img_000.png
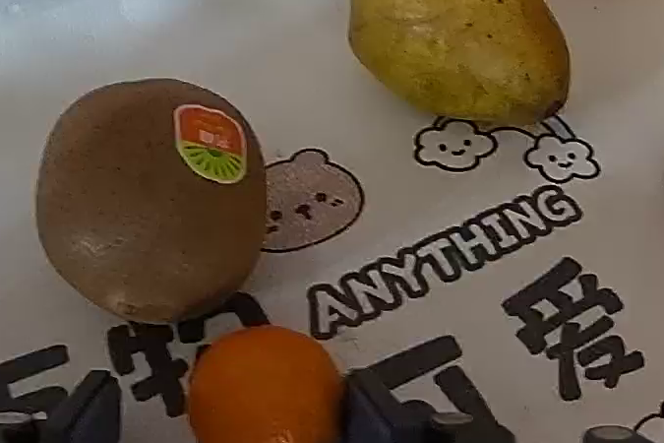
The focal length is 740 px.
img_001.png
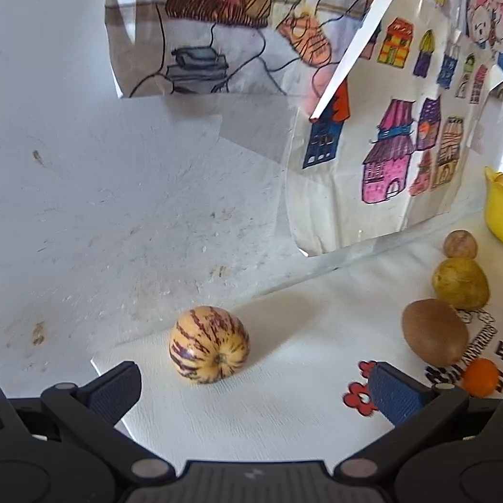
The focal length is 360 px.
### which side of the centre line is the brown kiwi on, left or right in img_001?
right

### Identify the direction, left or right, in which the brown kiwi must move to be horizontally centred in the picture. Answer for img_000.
right

